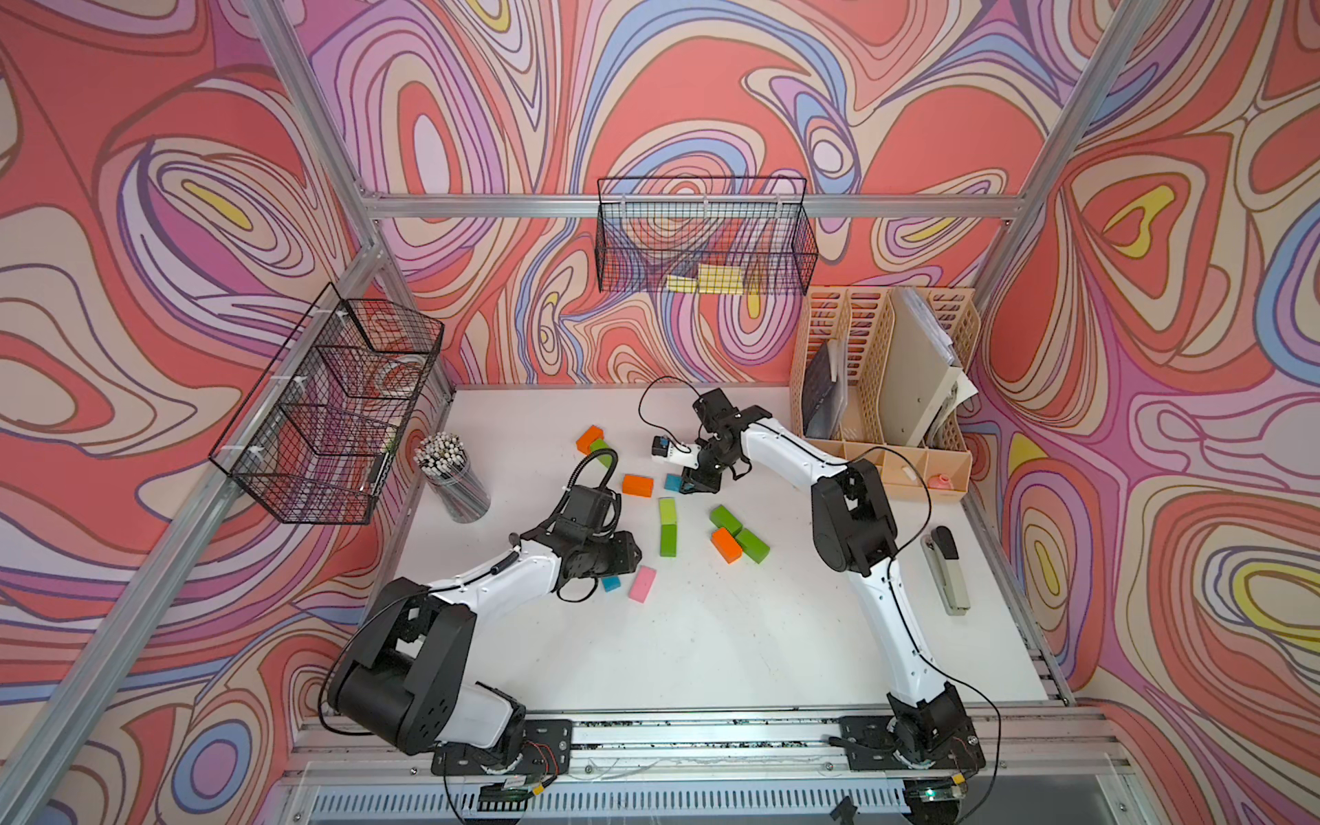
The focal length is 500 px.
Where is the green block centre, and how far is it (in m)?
(667, 535), 0.973 m
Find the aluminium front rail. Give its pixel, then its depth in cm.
(1043, 744), 77.2 cm
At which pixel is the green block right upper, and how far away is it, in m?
(721, 516), 0.988 m
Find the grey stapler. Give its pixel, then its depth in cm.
(940, 547), 91.3 cm
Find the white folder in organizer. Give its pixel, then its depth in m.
(922, 381), 0.883 m
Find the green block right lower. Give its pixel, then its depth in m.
(755, 548), 0.940 m
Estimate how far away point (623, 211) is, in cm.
89.8
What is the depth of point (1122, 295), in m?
0.736
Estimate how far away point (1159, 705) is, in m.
0.688
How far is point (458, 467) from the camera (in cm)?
88.1
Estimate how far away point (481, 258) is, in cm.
101.2
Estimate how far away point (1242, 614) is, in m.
0.588
